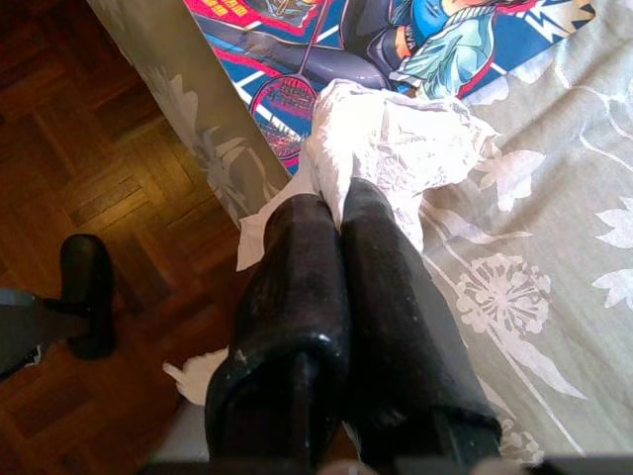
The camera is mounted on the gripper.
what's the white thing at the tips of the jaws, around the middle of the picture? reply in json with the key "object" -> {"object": "crumpled tissue"}
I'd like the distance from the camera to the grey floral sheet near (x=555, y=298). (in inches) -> about 7.5 inches
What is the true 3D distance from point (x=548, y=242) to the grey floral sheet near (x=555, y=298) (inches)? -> about 1.1 inches
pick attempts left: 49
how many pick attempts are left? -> 49 attempts
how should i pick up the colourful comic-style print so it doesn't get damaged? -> by its edges, without creasing it
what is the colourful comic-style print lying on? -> the grey floral sheet
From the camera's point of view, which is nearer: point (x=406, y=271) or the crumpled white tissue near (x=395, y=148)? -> point (x=406, y=271)
